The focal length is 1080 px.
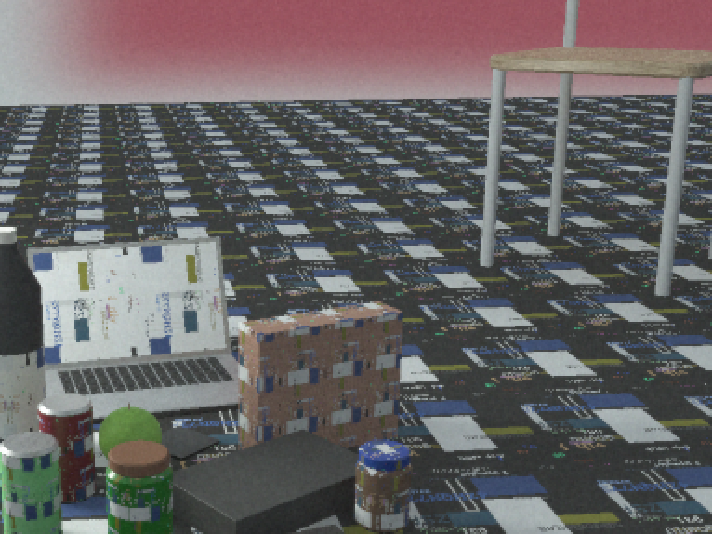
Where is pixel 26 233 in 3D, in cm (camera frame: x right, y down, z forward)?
(-83.2, -8.6, 266.2)

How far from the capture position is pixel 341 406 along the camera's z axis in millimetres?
1464

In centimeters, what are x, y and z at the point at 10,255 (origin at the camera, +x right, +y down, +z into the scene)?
(-43.7, -1.4, 132.8)

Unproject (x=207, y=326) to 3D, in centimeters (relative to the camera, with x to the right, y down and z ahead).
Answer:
(-24.9, 10.0, 179.7)

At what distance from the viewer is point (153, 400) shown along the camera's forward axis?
158.5 centimetres

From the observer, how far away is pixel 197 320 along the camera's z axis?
1.79 metres

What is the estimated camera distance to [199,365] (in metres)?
1.74

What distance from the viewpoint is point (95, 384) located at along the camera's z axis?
1.64 meters

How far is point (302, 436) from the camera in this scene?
4.633 feet

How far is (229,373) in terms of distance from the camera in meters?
1.72

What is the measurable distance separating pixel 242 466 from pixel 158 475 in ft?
0.81

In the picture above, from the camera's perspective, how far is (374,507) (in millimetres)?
1247

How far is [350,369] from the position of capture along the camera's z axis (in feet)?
4.78
